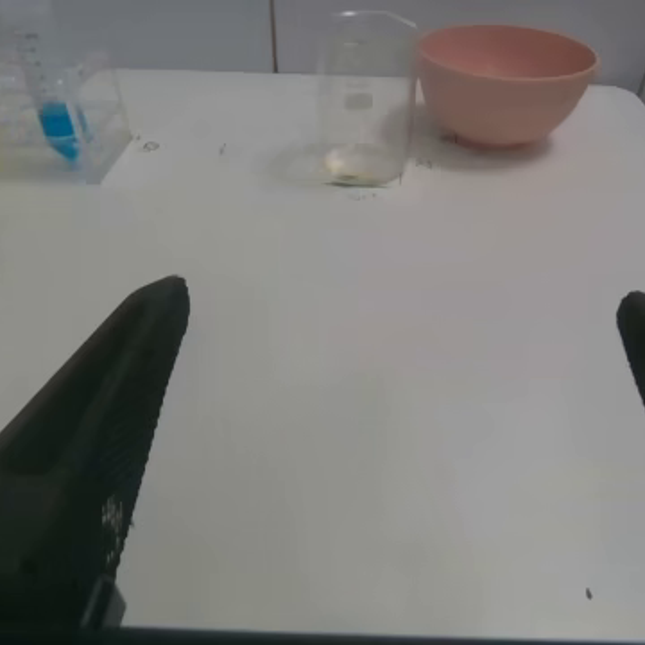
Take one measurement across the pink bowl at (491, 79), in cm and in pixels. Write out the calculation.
Real span: about 12.4 cm
Edges: (421, 86), (584, 86)
Span in the image = 584 - 421 = 163 px
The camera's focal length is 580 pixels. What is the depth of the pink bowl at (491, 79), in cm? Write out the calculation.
Distance = focal length * real span / span in the image = 580 * 12.4 / 163 = 44.1 cm
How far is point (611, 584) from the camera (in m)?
0.221
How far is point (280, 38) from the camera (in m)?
0.611
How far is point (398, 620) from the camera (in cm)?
21.0
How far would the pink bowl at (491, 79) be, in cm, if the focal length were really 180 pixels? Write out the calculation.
Distance = focal length * real span / span in the image = 180 * 12.4 / 163 = 13.7 cm
